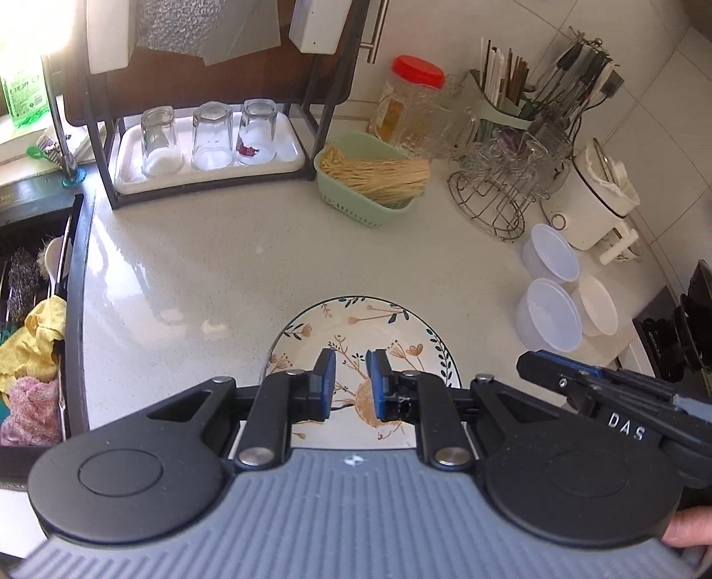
ok so the spot at column 481, row 56 and the spot at column 161, row 218, which one is further away from the camera in this shot the spot at column 481, row 56
For this image, is the spot at column 487, row 196 less than 300 mm away from the camera? True or false? false
How far away from the viewer does the spot at column 299, row 383 sit in mm? 101 mm
Between the spot at column 479, row 404 and the spot at column 232, row 206, which is further from where the shot was taken? the spot at column 232, row 206
Tell me the distance between the camera and the spot at column 427, row 69. I need it in mm. 462 mm
